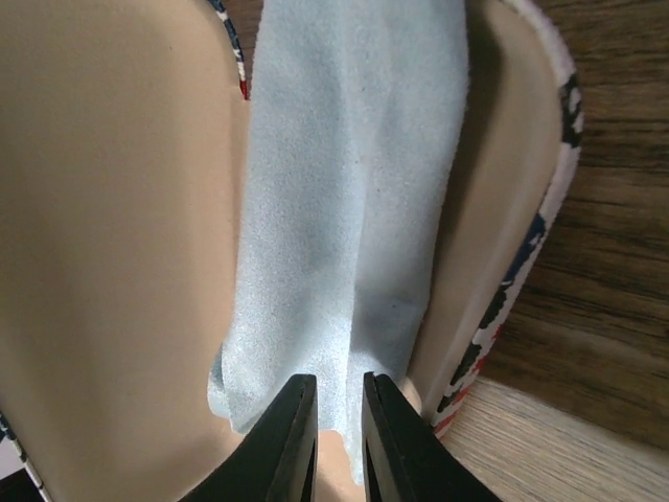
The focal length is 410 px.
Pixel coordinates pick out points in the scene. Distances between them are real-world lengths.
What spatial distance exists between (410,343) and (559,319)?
32 mm

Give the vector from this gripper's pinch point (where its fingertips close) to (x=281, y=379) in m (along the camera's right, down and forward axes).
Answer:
(-0.016, 0.002, 0.022)

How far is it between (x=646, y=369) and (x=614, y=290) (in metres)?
0.015

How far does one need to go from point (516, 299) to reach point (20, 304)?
0.366 feet

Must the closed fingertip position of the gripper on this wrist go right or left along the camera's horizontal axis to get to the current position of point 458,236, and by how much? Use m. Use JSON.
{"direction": "right", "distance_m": 0.022}

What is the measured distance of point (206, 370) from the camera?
13.1cm

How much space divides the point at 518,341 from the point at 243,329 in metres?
0.068

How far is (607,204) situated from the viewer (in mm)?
64

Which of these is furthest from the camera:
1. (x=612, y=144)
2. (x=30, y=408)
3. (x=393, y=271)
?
(x=30, y=408)

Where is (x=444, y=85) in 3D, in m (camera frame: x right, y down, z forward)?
(0.017, -0.025, 0.062)

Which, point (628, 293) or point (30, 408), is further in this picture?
point (30, 408)

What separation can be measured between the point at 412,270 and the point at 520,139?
0.107 ft

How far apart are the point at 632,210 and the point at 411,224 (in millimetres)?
35

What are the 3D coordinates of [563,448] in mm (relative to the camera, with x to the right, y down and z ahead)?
(50, 42, 86)

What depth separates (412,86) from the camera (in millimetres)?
64

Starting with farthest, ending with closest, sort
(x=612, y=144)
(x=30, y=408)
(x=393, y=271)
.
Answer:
(x=30, y=408) → (x=393, y=271) → (x=612, y=144)

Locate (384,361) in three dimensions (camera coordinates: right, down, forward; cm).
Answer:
(1.2, 2.6, 9.6)

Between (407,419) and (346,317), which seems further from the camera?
(346,317)

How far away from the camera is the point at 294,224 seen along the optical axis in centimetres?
9.0

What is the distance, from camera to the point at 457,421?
10.4 centimetres

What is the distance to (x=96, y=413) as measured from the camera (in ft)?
0.398

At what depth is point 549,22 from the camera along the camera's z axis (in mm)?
58

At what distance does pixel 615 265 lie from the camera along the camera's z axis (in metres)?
0.067

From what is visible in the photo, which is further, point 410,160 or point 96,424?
point 96,424

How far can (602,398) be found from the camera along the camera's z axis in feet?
0.251

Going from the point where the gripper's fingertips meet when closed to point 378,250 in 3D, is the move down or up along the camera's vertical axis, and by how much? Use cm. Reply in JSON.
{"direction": "up", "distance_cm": 3.5}

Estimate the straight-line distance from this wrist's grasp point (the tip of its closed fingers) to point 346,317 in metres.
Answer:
0.019
